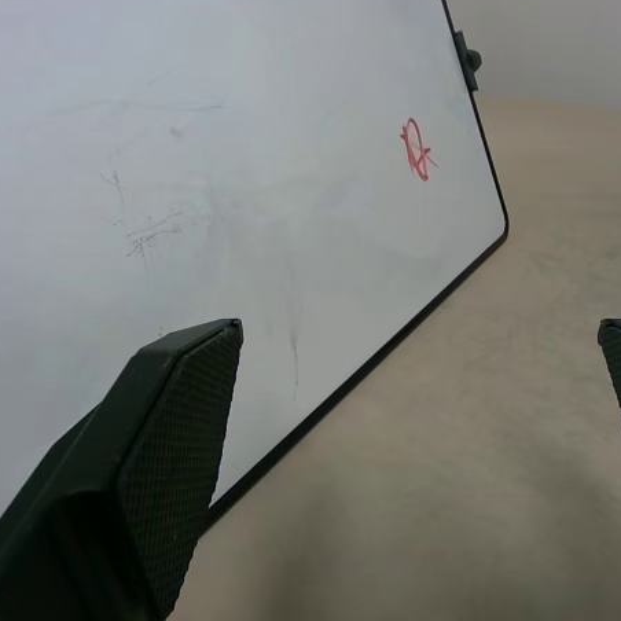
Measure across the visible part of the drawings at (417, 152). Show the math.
Actual size ≈ 2.9 cm
Endpoints: (406, 120), (428, 180)
Size in the image = sqrt((428 - 406)^2 + (180 - 120)^2) = 64 px
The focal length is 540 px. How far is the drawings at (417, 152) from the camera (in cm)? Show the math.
Distance = focal length * actual size / size in the image = 540 * 2.9 / 64 = 24.5 cm
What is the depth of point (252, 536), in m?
0.157
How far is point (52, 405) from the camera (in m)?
0.128
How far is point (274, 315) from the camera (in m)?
0.182
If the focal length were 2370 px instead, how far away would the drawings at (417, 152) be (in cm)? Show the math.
Distance = focal length * actual size / size in the image = 2370 * 2.9 / 64 = 107.4 cm
